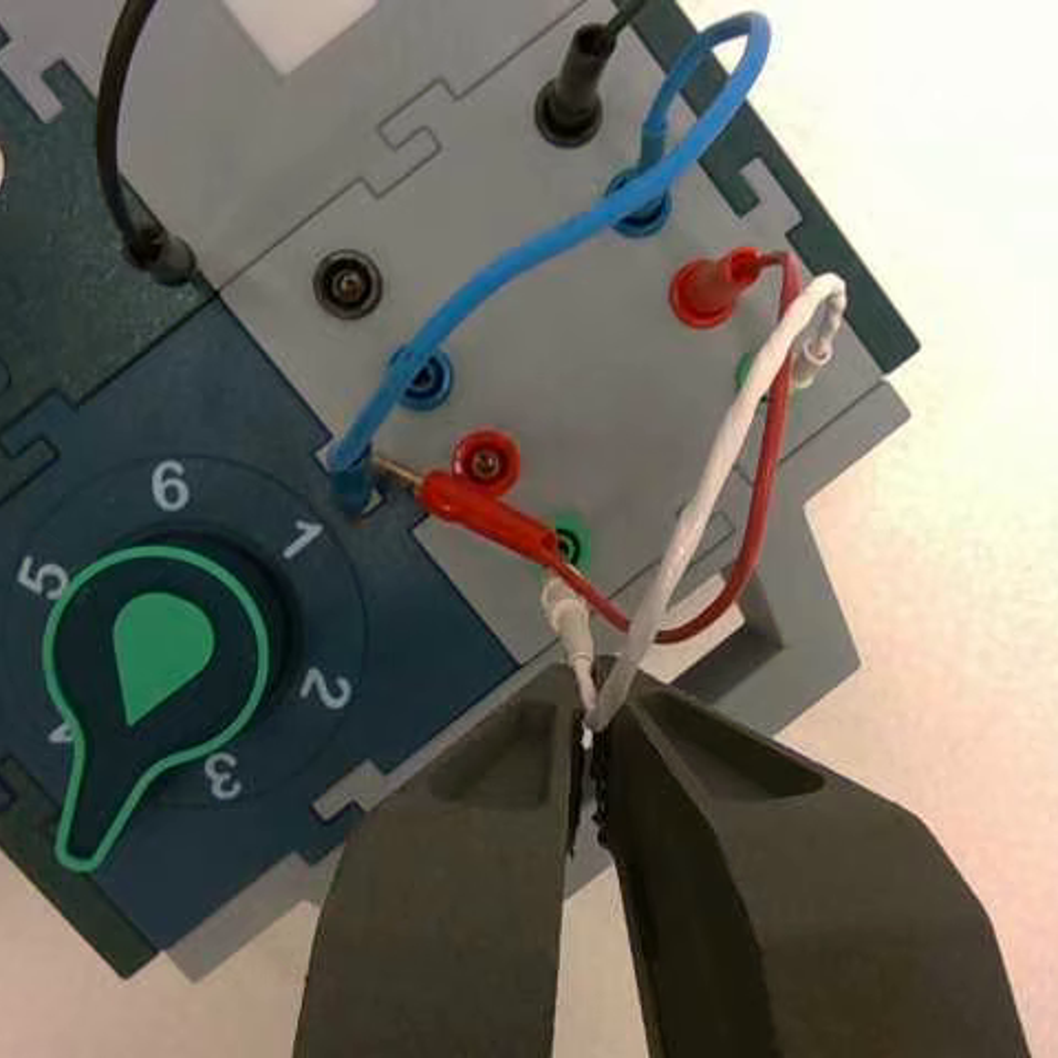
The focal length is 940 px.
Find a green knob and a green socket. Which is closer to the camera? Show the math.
Green knob: pixel (144, 686), depth ~ 17.5 cm
Green socket: pixel (571, 536), depth ~ 19.9 cm
Comparison: 17.5 < 19.9
Closer: green knob
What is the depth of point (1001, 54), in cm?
28.0
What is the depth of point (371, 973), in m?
0.07
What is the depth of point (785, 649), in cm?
20.4
